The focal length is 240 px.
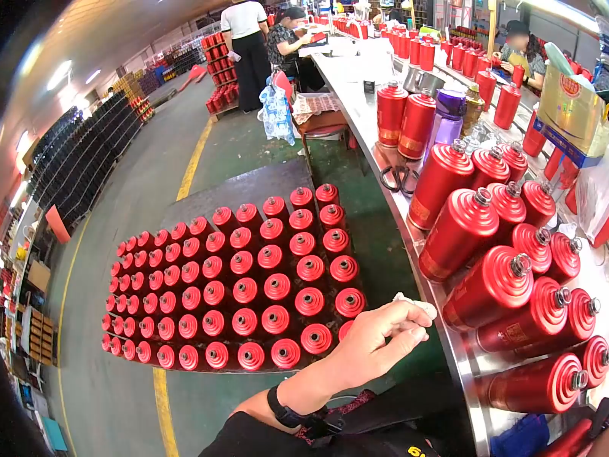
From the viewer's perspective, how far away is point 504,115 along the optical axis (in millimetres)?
541

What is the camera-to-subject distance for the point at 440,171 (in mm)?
338

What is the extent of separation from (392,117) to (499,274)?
1.642 feet

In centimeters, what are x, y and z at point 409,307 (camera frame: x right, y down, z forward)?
(10.6, 8.1, 21.2)

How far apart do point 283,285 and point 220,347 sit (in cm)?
26.3

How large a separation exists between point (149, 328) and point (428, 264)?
33.49 inches

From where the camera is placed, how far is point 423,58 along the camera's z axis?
947mm

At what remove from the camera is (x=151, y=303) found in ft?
2.174

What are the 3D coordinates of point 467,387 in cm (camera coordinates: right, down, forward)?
(25.9, 26.5, 25.0)

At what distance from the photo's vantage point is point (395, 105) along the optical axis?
0.512m

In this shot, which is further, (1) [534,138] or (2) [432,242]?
(1) [534,138]

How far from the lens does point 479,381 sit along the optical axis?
9.74 inches

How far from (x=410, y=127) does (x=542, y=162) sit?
1.851 feet

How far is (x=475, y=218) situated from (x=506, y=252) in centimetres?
6.3

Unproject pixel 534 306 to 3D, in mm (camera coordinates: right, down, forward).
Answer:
(272, 92, 166)

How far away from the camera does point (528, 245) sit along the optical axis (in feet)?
0.671

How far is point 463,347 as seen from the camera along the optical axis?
292 mm

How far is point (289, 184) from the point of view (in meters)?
1.416

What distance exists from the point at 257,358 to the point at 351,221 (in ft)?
3.029
